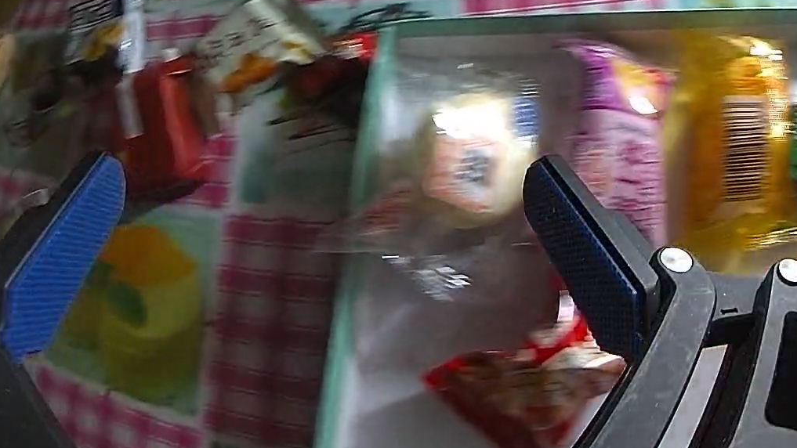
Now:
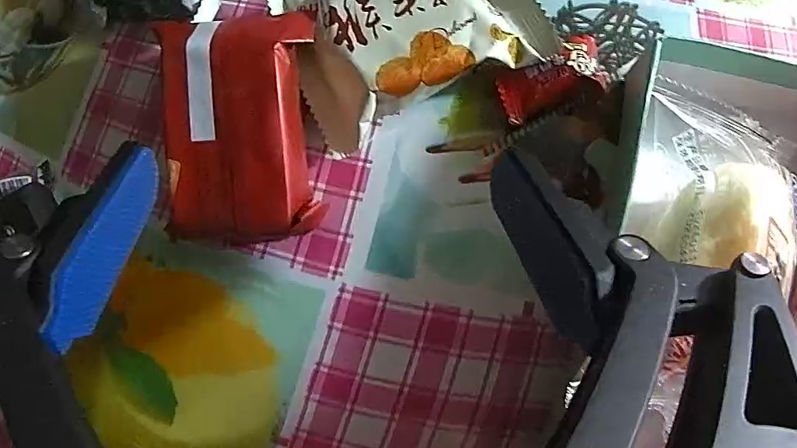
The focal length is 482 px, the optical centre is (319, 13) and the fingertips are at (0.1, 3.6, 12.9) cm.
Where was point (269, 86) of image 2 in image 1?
[161, 102]
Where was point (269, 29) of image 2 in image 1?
[161, 68]
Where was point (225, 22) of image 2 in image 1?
[142, 70]
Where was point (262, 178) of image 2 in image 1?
[164, 152]
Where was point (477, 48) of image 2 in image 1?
[279, 56]
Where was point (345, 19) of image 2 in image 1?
[204, 55]
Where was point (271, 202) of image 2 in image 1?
[171, 164]
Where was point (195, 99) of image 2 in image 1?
[127, 116]
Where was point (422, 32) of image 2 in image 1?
[245, 54]
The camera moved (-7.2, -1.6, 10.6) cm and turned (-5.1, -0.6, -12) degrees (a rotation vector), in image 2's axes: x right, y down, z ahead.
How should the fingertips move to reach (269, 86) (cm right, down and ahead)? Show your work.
Match in image 1: (161, 102)
Lens distortion: too large to triangulate
Depth ≈ 14.1 cm
Right of the camera = (x - centre x) * depth / focal length = (269 - 319) * 14.1 / 482 = -1.5 cm
Down from the camera = (y - centre y) * depth / focal length = (86 - 13) * 14.1 / 482 = 2.1 cm
Offset = (right, down, depth) - fingertips = (-1.5, 2.1, 14.1) - (0.1, 3.6, 12.9) = (-1.6, -1.5, 1.2) cm
If I closed now, would that point be between the fingertips? no
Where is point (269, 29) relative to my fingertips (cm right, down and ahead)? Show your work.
Match in image 1: (161, 68)
Lens distortion: too large to triangulate
Depth ≈ 15.4 cm
Right of the camera = (x - centre x) * depth / focal length = (269 - 319) * 15.4 / 482 = -1.6 cm
Down from the camera = (y - centre y) * depth / focal length = (29 - 13) * 15.4 / 482 = 0.5 cm
Offset = (right, down, depth) - fingertips = (-1.6, 0.5, 15.4) - (0.1, 3.6, 12.9) = (-1.7, -3.1, 2.5) cm
If I closed now, would that point be between the fingertips? no
